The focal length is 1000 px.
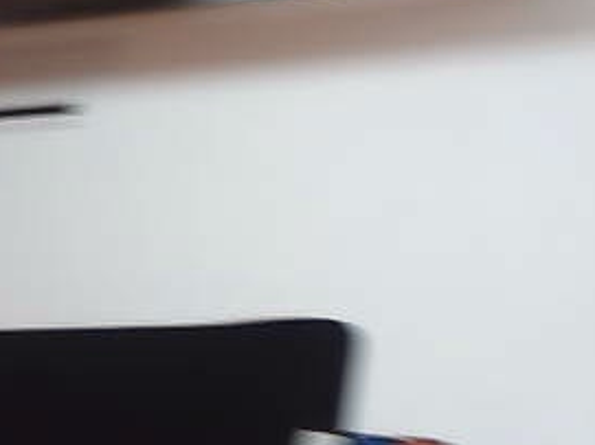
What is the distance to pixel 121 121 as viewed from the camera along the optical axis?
71.0 centimetres

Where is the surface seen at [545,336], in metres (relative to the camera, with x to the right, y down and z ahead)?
(0.116, 0.053, 0.473)

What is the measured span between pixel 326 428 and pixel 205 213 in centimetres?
18.7

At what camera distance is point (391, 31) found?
2.341ft

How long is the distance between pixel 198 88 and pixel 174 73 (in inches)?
1.39

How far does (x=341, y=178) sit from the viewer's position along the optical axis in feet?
1.969

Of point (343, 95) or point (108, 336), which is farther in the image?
point (343, 95)

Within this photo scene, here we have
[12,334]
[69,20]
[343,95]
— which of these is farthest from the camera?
[69,20]

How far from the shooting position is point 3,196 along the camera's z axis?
2.220 ft

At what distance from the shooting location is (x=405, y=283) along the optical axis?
52.1 centimetres

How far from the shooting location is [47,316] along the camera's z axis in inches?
22.65

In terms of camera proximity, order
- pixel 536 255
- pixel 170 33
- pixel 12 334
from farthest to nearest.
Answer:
pixel 170 33, pixel 12 334, pixel 536 255

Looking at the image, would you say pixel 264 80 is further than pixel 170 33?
No

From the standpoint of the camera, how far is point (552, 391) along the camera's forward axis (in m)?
0.449

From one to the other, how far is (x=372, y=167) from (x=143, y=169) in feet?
0.514

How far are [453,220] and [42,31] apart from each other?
461 mm

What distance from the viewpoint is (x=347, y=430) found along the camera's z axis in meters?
0.463

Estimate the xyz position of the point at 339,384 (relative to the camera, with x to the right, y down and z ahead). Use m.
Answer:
(0.020, 0.076, 0.481)

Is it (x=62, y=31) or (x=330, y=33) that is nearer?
(x=330, y=33)

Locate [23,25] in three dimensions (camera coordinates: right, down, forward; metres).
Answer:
(-0.240, -0.173, 0.871)

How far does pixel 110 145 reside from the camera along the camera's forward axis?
691 millimetres

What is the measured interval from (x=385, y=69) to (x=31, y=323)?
0.282 meters

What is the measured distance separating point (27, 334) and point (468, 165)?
0.264m
